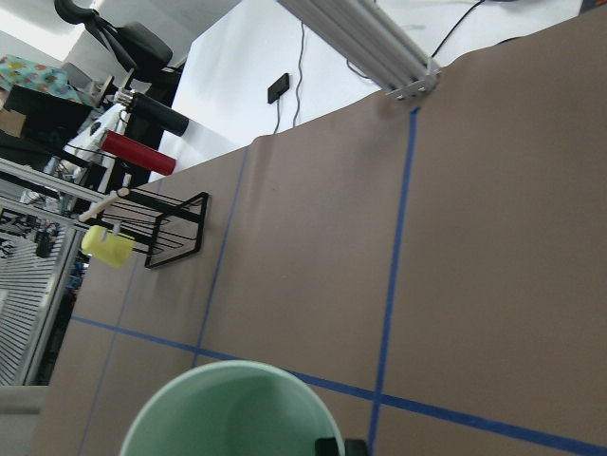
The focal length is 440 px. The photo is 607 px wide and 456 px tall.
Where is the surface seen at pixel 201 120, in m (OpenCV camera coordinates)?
(-0.320, -0.332, 1.369)

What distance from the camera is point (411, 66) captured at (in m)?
0.52

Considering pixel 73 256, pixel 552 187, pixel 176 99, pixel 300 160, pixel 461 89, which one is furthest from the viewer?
pixel 73 256

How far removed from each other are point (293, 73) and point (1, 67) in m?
2.57

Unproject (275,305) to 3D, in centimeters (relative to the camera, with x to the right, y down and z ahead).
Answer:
(-4.2, 11.7, 64.9)

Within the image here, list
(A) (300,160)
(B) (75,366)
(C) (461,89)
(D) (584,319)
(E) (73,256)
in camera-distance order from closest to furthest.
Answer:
1. (D) (584,319)
2. (C) (461,89)
3. (A) (300,160)
4. (B) (75,366)
5. (E) (73,256)

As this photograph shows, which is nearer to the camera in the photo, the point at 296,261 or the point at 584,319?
the point at 584,319

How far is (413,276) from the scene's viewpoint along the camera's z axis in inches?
19.21

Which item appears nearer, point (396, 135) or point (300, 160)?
point (396, 135)

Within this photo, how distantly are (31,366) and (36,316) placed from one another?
0.658 ft

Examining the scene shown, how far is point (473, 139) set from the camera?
48.6 centimetres

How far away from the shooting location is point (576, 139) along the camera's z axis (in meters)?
0.40

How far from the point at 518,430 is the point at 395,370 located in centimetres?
13.3

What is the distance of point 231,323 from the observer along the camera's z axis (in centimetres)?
71.8

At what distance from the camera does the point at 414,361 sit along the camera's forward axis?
455 millimetres

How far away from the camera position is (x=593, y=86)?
16.03 inches

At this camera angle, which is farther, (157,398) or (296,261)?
(296,261)

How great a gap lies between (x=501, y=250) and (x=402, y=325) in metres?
0.13

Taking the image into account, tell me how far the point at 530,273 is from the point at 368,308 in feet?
0.61

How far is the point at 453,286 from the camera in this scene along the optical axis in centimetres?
44.9

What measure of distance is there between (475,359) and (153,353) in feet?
2.23

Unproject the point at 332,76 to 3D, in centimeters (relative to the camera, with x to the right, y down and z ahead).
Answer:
(6.1, -31.7, 92.6)

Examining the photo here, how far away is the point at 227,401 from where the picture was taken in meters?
0.22
